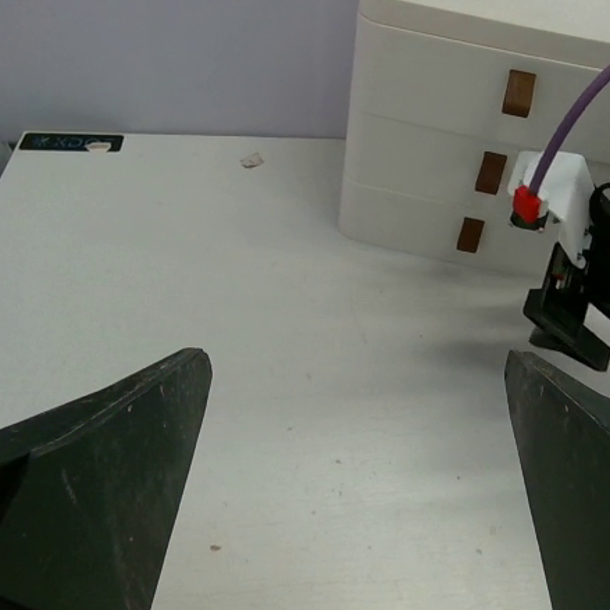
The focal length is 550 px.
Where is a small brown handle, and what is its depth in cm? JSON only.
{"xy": [492, 172], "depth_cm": 48.1}
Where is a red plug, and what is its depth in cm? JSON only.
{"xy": [527, 207], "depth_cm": 35.0}
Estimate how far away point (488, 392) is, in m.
0.48
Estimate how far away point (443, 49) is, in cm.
41.3
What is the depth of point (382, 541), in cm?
39.0
